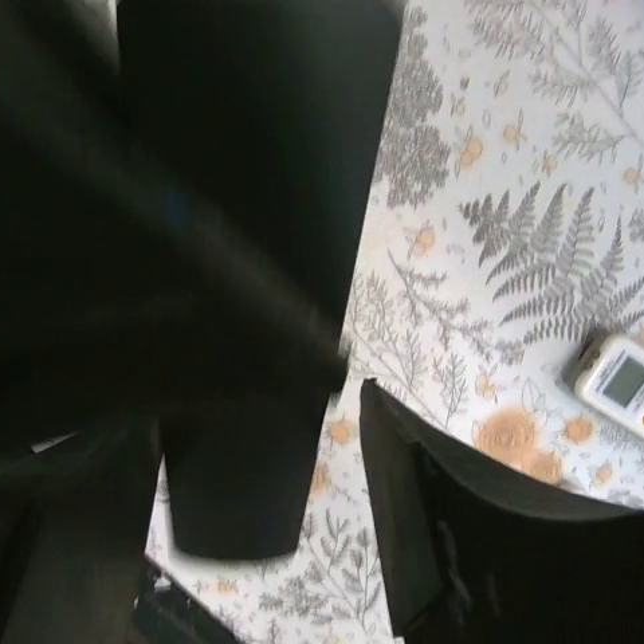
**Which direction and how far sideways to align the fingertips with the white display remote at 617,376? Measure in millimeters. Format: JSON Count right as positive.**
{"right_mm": 227}

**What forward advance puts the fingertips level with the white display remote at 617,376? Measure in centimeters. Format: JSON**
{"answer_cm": 11.3}

